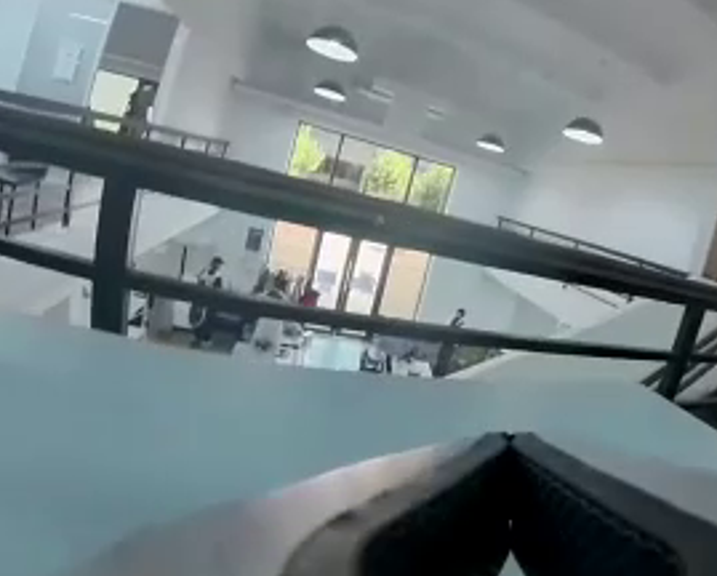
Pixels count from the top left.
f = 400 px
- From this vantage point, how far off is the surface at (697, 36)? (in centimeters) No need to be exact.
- The z-distance from the camera to the surface at (697, 36) is 283 centimeters.
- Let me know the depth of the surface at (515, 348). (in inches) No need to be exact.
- The surface at (515, 348) has a depth from the camera of 34 inches.
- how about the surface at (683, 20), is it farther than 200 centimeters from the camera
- Yes
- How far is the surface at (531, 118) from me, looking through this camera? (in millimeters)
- Seen from the camera, the surface at (531, 118) lies at a depth of 6380 millimeters.
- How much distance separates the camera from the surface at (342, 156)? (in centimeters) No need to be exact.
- The camera sees the surface at (342, 156) at a depth of 696 centimeters.
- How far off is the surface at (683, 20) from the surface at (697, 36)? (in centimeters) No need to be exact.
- The surface at (697, 36) and the surface at (683, 20) are 33 centimeters apart.
